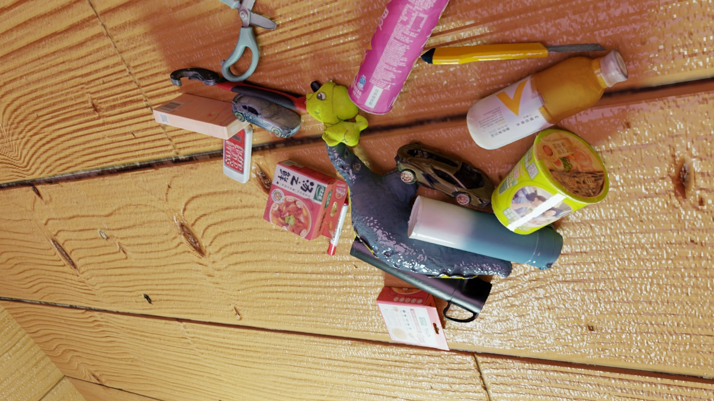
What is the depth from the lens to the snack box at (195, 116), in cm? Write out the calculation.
Opposite edges: (158, 106), (244, 127)
Physical span across the line of sight ≈ 15.6 cm
Span in the image = √((244 - 158)² + (127 - 106)²) = 89 px
Focal length ≈ 510 px
Depth = focal length · physical span / span in the image = 510 · 15.6 / 89 = 89.4 cm
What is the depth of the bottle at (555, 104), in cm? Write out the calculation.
Opposite edges: (470, 134), (624, 62)
Physical span across the line of sight ≈ 20.9 cm
Span in the image = √((624 - 470)² + (134 - 62)²) = 170 px
Depth = focal length · physical span / span in the image = 510 · 20.9 / 170 = 62.7 cm
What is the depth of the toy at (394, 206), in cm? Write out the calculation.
Opposite edges: (326, 145), (482, 275)
Physical span across the line of sight ≈ 32.5 cm
Span in the image = √((482 - 326)² + (275 - 145)²) = 203 px
Depth = focal length · physical span / span in the image = 510 · 32.5 / 203 = 81.7 cm
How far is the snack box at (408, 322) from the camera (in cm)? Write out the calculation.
Opposite edges: (382, 289), (448, 349)
Physical span across the line of sight ≈ 17.4 cm
Span in the image = √((448 - 382)² + (349 - 289)²) = 89 px
Depth = focal length · physical span / span in the image = 510 · 17.4 / 89 = 99.7 cm
